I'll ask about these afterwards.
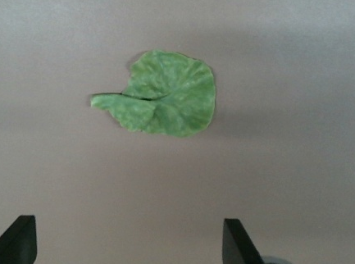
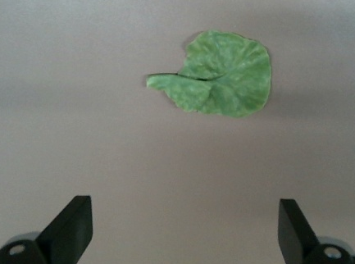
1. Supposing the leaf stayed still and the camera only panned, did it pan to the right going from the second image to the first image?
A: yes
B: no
A: yes
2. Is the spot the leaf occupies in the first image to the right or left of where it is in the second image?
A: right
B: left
B: left
